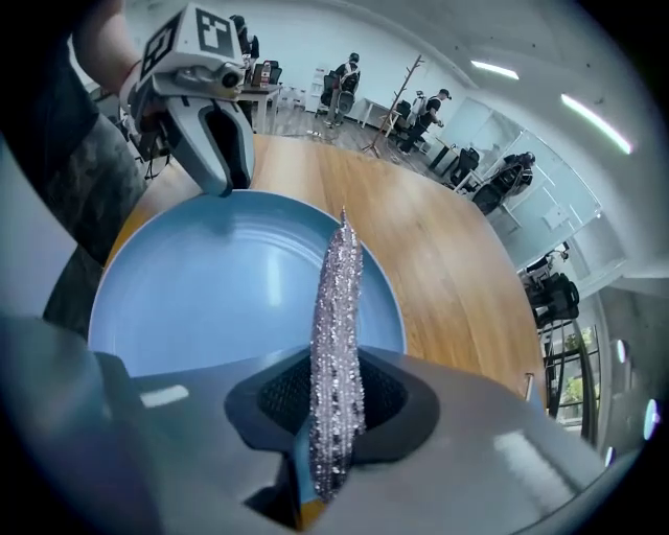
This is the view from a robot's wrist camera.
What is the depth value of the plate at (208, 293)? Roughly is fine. about 11 cm
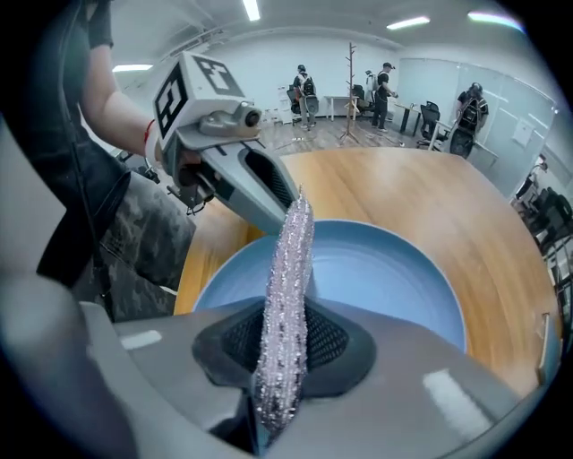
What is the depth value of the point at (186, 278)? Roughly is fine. about 16 cm
